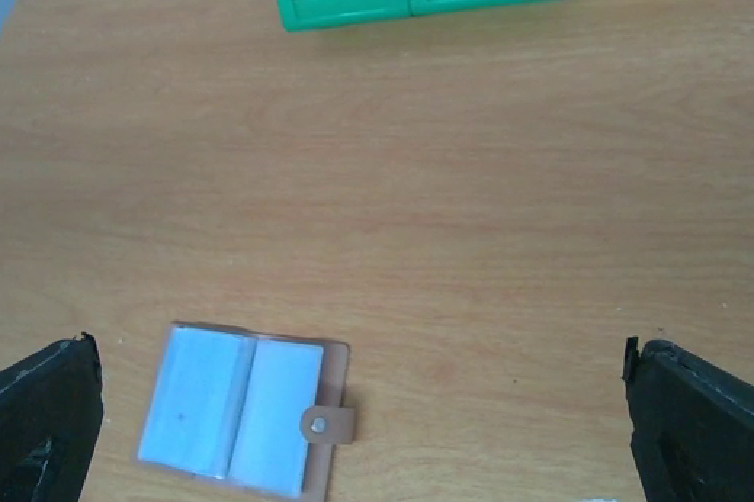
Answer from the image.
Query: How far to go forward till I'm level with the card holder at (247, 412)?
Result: ~208 mm
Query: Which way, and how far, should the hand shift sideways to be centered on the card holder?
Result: left 78 mm
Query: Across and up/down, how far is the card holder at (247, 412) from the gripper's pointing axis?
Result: left 78 mm, down 250 mm
